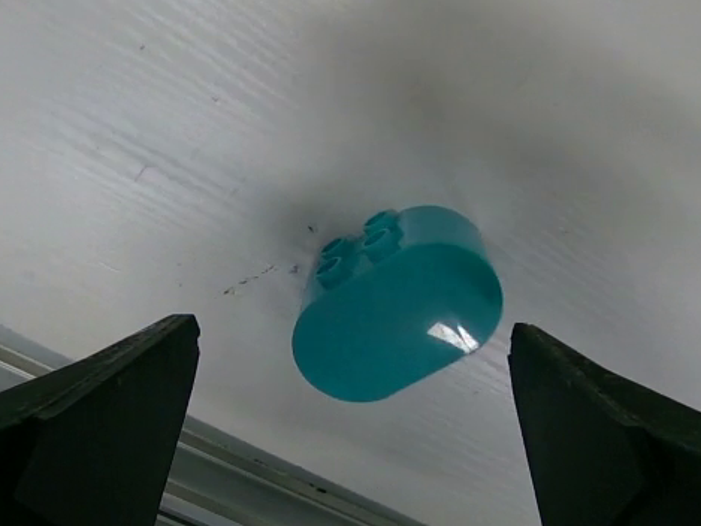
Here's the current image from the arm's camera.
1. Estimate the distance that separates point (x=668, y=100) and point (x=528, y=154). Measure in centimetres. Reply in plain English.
Point (x=668, y=100) and point (x=528, y=154) sit about 4.3 centimetres from each other.
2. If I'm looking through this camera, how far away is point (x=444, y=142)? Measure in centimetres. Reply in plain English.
The camera is separated from point (x=444, y=142) by 17.5 centimetres.
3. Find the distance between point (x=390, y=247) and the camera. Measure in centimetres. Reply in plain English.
From where the picture was taken, point (x=390, y=247) is about 16.1 centimetres away.
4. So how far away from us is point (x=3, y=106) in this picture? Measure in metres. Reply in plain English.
Measured from the camera, point (x=3, y=106) is 0.178 metres away.
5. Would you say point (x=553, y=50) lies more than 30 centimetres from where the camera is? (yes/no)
No
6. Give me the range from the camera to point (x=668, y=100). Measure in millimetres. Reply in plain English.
In camera coordinates, point (x=668, y=100) has a depth of 166 millimetres.
